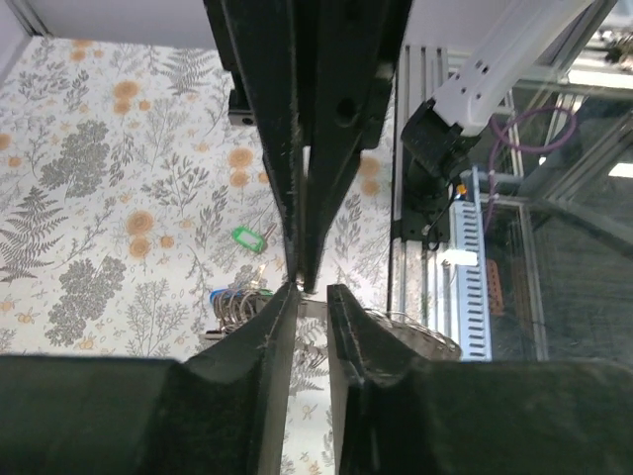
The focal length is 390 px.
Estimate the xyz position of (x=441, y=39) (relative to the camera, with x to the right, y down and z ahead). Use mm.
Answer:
(230, -381, 714)

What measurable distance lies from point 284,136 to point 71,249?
1.734 feet

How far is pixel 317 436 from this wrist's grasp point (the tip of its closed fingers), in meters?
0.361

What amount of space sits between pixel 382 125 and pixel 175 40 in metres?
0.732

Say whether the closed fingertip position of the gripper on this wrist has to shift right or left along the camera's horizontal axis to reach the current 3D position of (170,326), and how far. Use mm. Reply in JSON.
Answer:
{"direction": "left", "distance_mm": 189}

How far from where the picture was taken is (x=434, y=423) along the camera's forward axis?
0.099ft

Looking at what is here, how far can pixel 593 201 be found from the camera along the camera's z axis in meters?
0.635

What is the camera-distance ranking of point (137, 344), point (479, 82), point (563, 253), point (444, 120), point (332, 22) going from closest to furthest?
point (332, 22) < point (479, 82) < point (444, 120) < point (137, 344) < point (563, 253)

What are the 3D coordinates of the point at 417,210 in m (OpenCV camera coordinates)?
(0.145, -0.047, 0.563)

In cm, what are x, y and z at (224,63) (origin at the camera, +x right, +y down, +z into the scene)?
(-3.9, -7.3, 15.6)

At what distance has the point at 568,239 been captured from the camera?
650 millimetres

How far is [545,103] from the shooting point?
73.2 centimetres

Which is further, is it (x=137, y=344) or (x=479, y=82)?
(x=137, y=344)

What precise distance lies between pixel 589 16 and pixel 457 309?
0.534 m

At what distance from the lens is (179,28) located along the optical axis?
2.389ft

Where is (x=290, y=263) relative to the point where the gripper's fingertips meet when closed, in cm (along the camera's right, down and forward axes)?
(-0.8, -1.0, 1.6)

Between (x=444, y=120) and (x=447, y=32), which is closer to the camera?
(x=444, y=120)

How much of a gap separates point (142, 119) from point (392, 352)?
2.268 ft

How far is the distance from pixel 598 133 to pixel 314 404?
0.667 meters

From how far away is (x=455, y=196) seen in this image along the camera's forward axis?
0.587 m

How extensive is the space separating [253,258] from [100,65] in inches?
19.62

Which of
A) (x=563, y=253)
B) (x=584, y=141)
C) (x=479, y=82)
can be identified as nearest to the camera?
(x=479, y=82)

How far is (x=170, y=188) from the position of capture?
0.589 m

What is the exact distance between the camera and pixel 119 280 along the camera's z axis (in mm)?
525

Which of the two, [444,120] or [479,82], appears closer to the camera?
[479,82]

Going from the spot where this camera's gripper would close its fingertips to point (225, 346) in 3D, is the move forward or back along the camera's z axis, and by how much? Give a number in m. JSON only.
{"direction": "back", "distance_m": 0.066}

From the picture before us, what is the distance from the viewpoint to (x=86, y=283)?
1.715 ft
